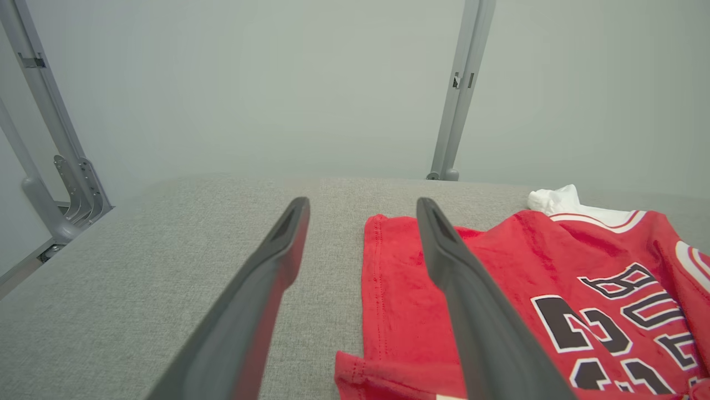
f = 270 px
1. Please identify which of the point at x=450, y=251 and the point at x=460, y=178 is nearest the camera.
Should be the point at x=450, y=251.
2. Say the depth of the point at x=194, y=232.
Roughly 302 mm.
3. How much distance separates the camera from the point at x=315, y=56?
It's about 619 mm away.
4. how far away is the point at x=345, y=323 from the camera in this shot
Estimated at 214 mm.
5. The point at x=165, y=334 — depth?
202 mm, roughly.
6. Does the point at x=630, y=378 fall at a range of less than 110 mm from the camera?
no
